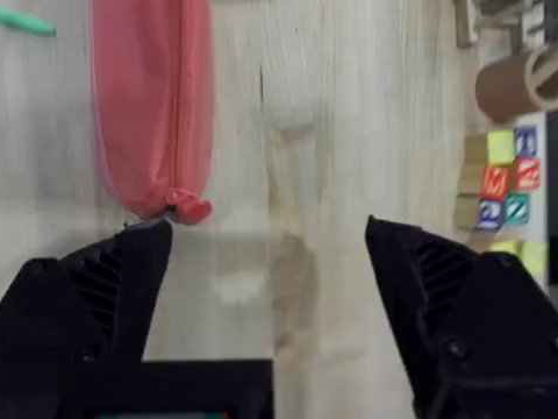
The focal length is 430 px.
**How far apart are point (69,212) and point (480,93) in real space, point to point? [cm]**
39.0 cm

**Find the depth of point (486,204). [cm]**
40.1 cm

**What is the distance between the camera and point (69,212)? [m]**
0.311 m

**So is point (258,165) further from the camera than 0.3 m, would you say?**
yes

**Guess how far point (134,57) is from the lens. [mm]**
250 mm

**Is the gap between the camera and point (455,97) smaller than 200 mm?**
no

